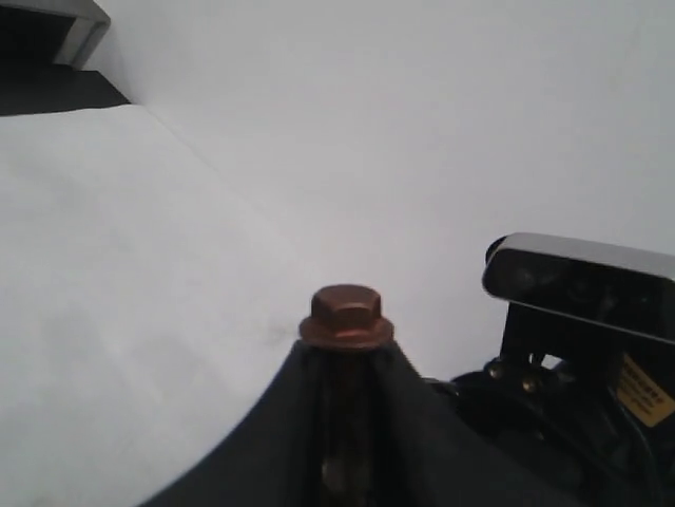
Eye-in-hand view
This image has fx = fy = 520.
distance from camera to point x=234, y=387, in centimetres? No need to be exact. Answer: 45 centimetres
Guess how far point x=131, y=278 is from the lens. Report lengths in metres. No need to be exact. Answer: 0.45 metres
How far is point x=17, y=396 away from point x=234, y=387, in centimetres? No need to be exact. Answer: 17 centimetres
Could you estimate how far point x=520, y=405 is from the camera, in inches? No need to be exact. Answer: 7 inches
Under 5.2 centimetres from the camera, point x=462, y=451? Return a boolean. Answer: false
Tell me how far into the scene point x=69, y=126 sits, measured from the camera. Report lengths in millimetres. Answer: 539 millimetres
